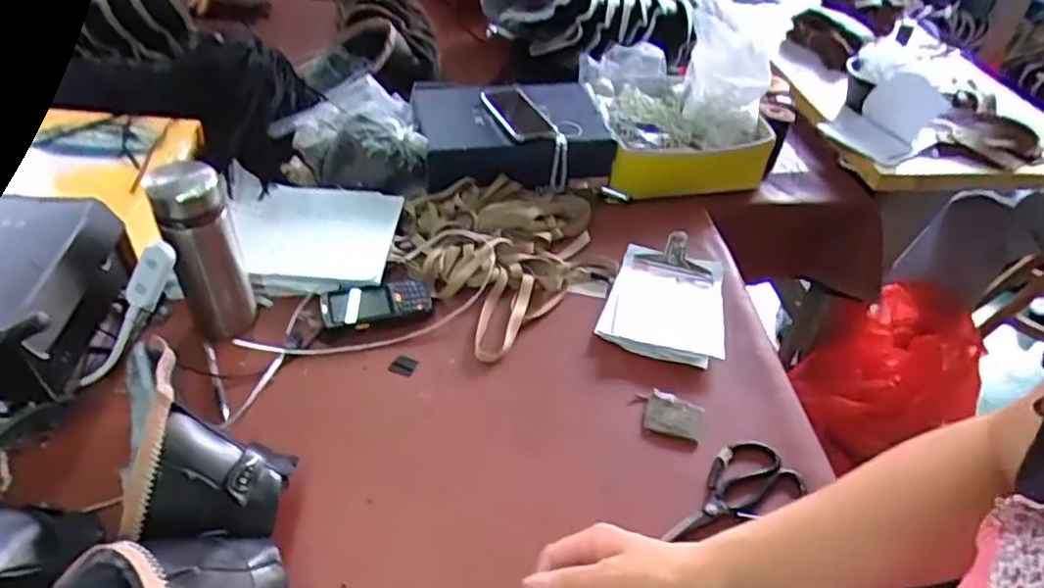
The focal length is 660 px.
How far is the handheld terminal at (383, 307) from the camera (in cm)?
91.9
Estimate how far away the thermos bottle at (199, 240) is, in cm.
83.2
